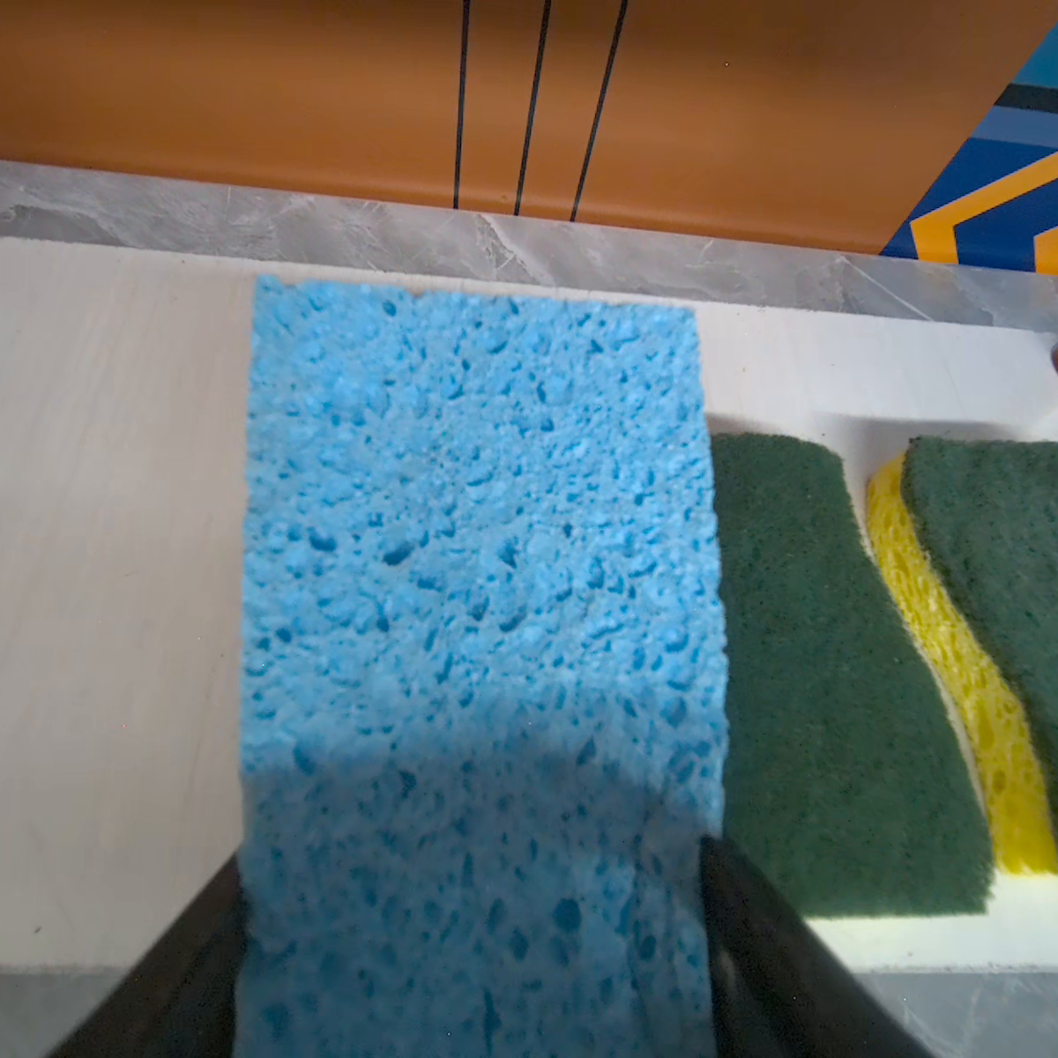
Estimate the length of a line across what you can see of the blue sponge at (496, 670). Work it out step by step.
Actual size ≈ 7.3 cm
Edge pixels: (244, 667), (724, 674)
Size in pixels = √((724 - 244)² + (674 - 667)²) = 480 px
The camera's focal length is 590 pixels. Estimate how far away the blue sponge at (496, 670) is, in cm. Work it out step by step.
Distance = focal length × actual size / size in pixels = 590 × 7.3 / 480 = 9.0 cm
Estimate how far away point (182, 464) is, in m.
0.177
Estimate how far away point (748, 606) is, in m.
0.146
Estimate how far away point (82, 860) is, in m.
0.133
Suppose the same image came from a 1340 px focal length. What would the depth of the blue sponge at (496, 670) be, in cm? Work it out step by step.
Distance = focal length × actual size / size in pixels = 1340 × 7.3 / 480 = 20.4 cm
